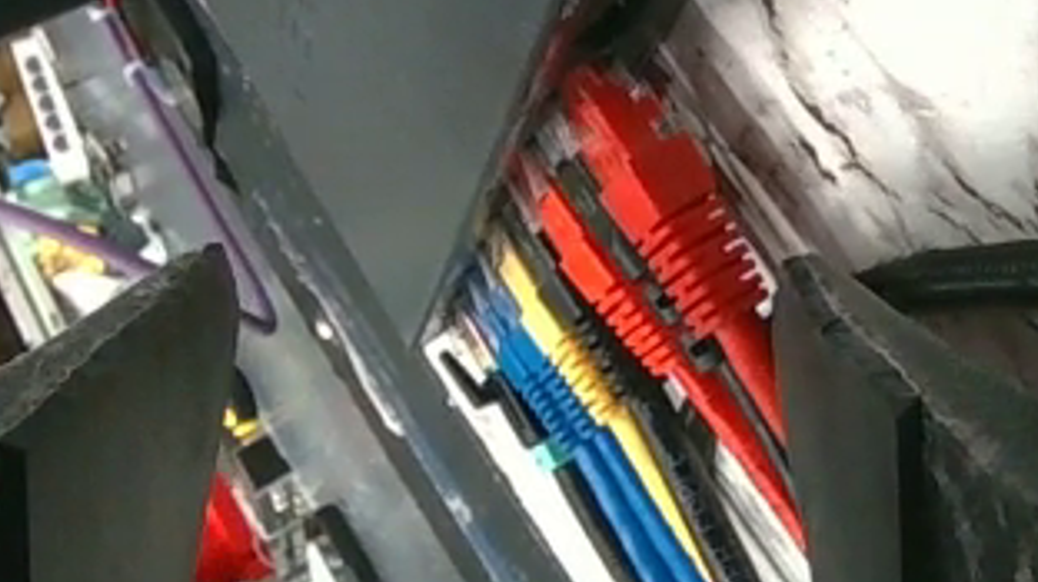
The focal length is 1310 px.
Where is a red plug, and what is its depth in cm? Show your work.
Location: (657, 181)
Edges: (651, 265), (735, 217)
Apparent size = sqrt((735 - 651)**2 + (265 - 217)**2) = 97 px
Physical size ~ 1.1 cm
Depth = focal length * physical size / apparent size = 1310 * 1.1 / 97 = 14.9 cm
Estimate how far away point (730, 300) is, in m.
0.151
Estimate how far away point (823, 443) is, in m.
0.121
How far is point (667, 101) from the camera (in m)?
0.167
